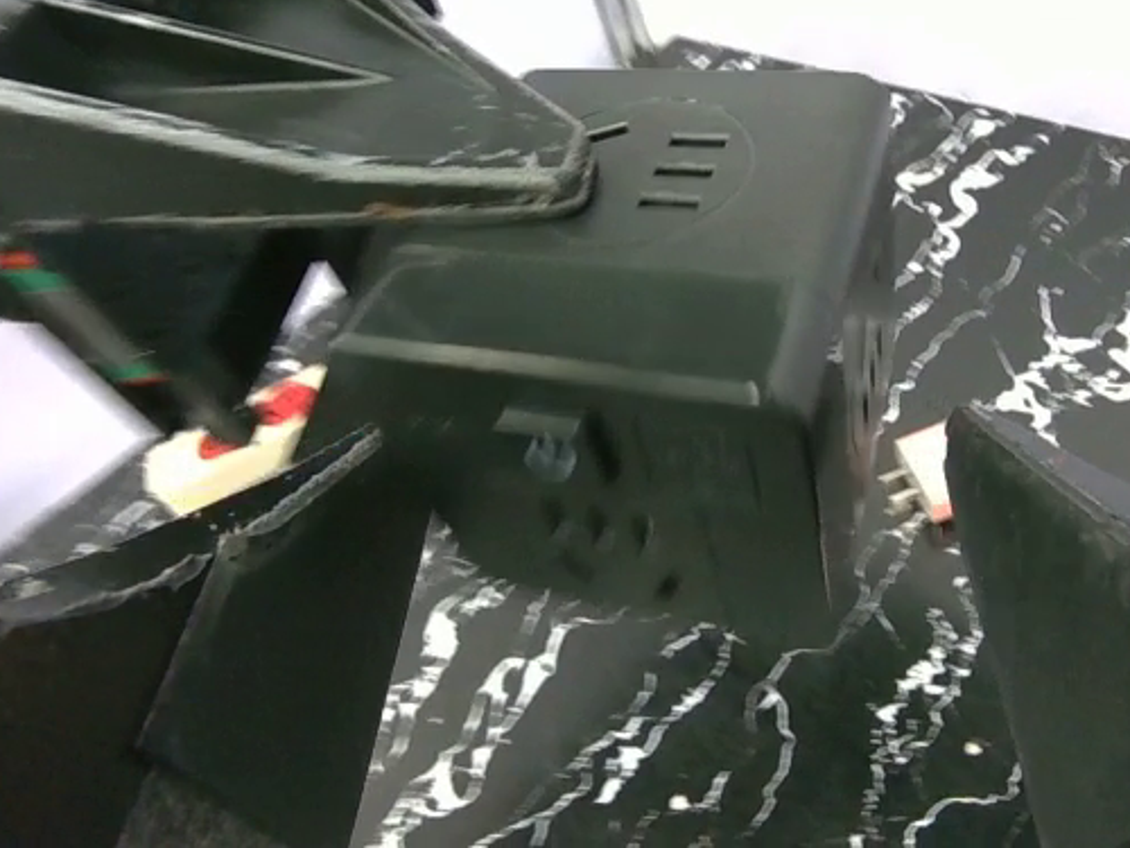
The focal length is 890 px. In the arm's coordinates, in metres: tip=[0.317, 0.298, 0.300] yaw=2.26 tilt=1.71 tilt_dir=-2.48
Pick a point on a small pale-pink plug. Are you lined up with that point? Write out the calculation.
Small pale-pink plug: at (918, 489)
Spot straight below the gripper: (687, 430)
Gap right in the image ≈ 0.052 m
Gap up in the image ≈ 0.171 m, ignoring height (the point only appears below the landing spot because of the viewpoint)
Image right, in the arm's axes = (cos(yaw), sin(yaw)) = (cos(2.26), sin(2.26)) = (-0.636, 0.772)
Image up, in the arm's axes = (-sin(yaw), cos(yaw)) = (-0.772, -0.636)
Move = gap right * image right + gap up * image up = 0.052 * (-0.636, 0.772) + 0.171 * (-0.772, -0.636) = (-0.165, -0.069) m
New position = tip + move = (0.317, 0.298) + (-0.165, -0.069) = (0.152, 0.229) m
Distance to move = sqrt((-0.165)^2 + (-0.069)^2) = 0.179 m
Lined up (within 0.02 m)? 0.179 >= 0.02, so no
